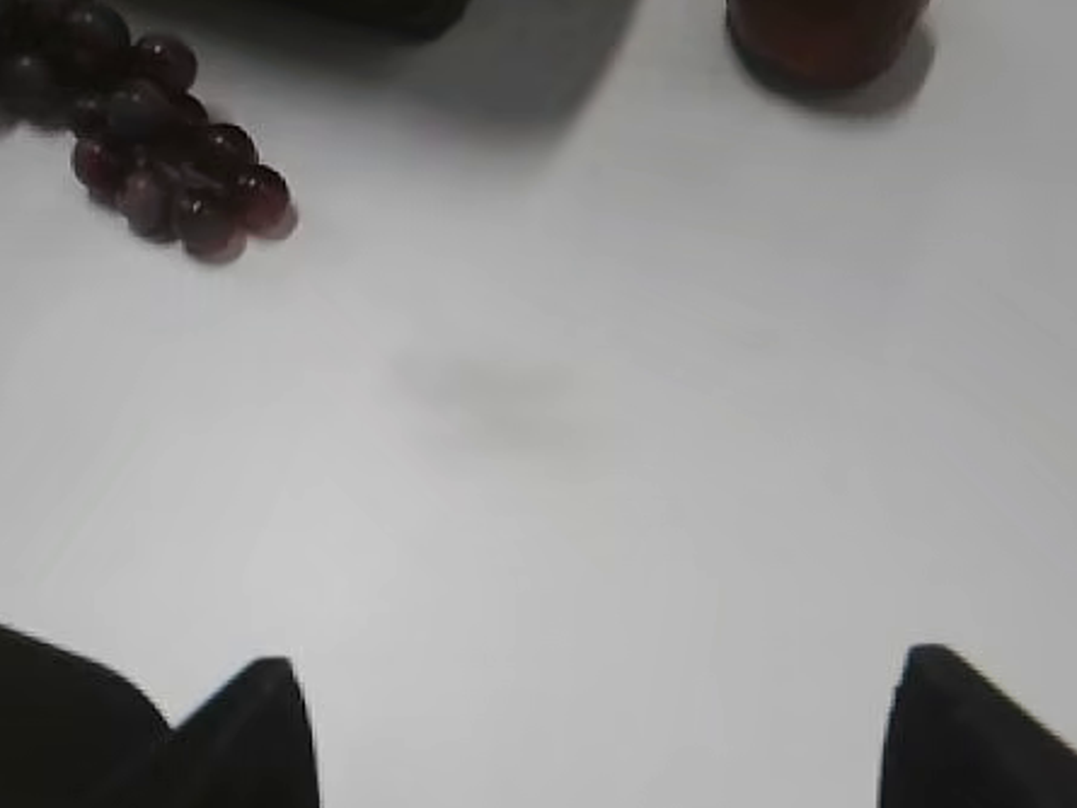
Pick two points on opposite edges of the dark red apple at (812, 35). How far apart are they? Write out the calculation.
Actual span ≈ 5.5 cm
Edge pixels: (727, 35), (913, 35)
Apparent span = 913 - 727 = 186 px
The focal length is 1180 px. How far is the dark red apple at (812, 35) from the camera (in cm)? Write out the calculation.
Distance = focal length * actual span / apparent span = 1180 * 5.5 / 186 = 34.9 cm
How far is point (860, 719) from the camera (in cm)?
28.3
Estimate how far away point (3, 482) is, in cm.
30.5
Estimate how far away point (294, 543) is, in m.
0.30
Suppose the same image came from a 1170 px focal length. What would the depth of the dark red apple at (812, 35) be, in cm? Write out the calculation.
Distance = focal length * actual span / apparent span = 1170 * 5.5 / 186 = 34.6 cm
